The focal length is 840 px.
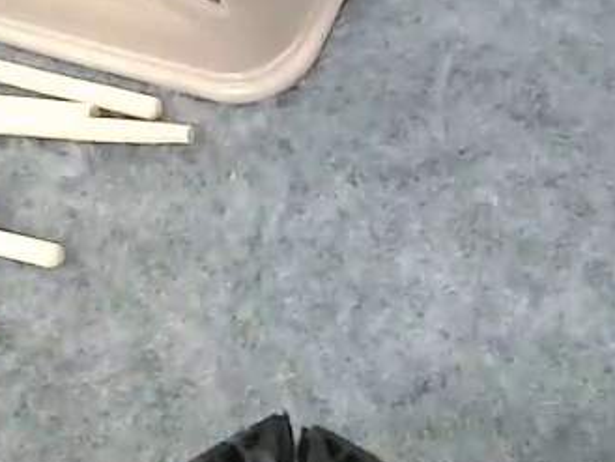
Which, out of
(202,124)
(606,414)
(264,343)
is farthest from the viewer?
(202,124)

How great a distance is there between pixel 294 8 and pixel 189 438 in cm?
9.6

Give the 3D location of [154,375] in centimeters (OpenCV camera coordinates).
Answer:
(-3.1, 2.9, 17.2)

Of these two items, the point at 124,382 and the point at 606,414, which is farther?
the point at 124,382

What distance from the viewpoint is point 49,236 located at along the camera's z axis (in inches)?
7.59

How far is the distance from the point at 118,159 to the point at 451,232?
7.9 cm

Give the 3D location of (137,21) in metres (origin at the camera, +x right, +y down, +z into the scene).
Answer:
(-0.037, -0.045, 0.192)

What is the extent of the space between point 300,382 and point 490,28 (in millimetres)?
93

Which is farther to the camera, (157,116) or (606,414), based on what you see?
(157,116)

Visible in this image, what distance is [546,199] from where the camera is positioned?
6.84 inches

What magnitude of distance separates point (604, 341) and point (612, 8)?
0.261 feet

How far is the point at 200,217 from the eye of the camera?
18.8 cm

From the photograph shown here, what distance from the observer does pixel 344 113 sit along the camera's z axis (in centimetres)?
19.3

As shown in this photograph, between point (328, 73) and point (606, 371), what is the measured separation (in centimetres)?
9.2

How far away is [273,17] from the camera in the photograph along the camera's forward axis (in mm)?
186

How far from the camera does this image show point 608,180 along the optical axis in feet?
0.567

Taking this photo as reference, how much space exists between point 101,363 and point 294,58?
80mm

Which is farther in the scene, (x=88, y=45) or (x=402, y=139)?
(x=88, y=45)

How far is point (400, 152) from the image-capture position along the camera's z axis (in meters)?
0.186

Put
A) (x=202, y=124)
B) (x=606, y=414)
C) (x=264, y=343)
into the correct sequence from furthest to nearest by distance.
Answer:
(x=202, y=124)
(x=264, y=343)
(x=606, y=414)

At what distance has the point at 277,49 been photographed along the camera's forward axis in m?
0.192

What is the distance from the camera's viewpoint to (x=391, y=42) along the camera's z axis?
200mm

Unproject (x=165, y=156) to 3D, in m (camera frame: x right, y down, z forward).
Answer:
(-0.032, -0.017, 0.197)
